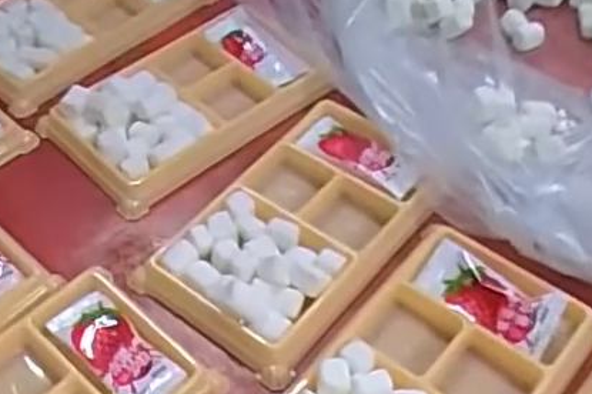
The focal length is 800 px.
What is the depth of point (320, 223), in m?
0.34
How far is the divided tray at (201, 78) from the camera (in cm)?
39.6
